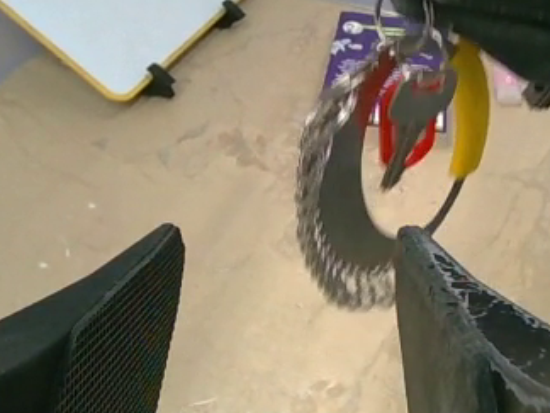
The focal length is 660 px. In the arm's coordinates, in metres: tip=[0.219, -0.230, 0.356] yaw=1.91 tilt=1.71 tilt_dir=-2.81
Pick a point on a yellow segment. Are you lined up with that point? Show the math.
Yellow segment: pixel (474, 90)
Where the gripper would land if it went straight down: below the picture
Gap right in the picture: about 0.065 m
Gap up in the picture: about 0.108 m
Picture right, in the arm's axes = (cos(yaw), sin(yaw)) = (cos(1.91), sin(1.91)) = (-0.333, 0.943)
Picture up, in the arm's axes = (-sin(yaw), cos(yaw)) = (-0.943, -0.333)
Move = gap right * picture right + gap up * picture up = 0.065 * (-0.333, 0.943) + 0.108 * (-0.943, -0.333) = (-0.123, 0.025) m
Target = tip + move = (0.219, -0.230) + (-0.123, 0.025) = (0.096, -0.205) m
Length of the move = sqrt((-0.123)^2 + 0.025^2) = 0.126 m
Lined up (within 0.02 m)? 0.126 >= 0.02, so no
